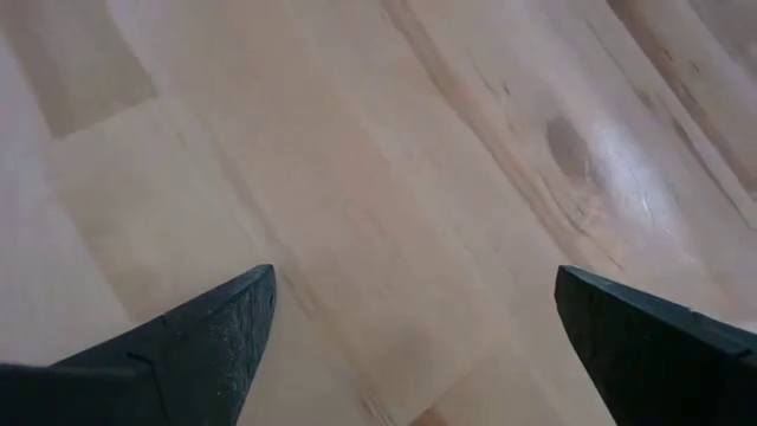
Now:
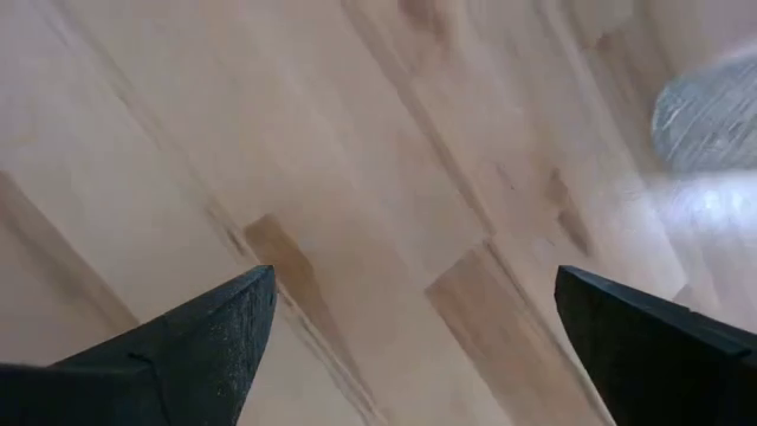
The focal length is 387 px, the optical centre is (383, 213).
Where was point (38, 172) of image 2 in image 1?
hidden
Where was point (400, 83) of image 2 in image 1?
[562, 242]
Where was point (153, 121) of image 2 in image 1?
[312, 301]
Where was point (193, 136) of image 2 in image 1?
[352, 316]
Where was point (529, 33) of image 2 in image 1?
[686, 177]
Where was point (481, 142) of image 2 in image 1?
hidden
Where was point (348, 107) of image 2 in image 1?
[511, 272]
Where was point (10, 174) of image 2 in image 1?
hidden
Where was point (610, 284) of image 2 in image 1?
on the gripper
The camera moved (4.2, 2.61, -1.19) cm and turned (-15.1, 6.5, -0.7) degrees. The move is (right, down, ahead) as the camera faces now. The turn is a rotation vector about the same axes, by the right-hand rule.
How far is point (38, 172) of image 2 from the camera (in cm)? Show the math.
Same point in image 1: hidden, so can't triangulate
Estimated depth ≈ 11.7 cm
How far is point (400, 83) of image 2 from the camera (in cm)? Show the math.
Same point in image 1: (562, 242)
Lens distortion: small
Corrected for the turn = (562, 242) rotated by (15.1, -6.5, 0.7) degrees = (513, 142)
Disparity in x = 513 − 400 = 113 px
Pixels from centre = 513 − 383 = 130 px
Depth = (focal length × move right − pixels from centre × move ahead) ÷ disparity = (387 × 4.2 − 130 × (-1.19)) ÷ 113 = (1625.4 − (-154.7)) ÷ 113 = 1780.1 ÷ 113 = 15.8 cm
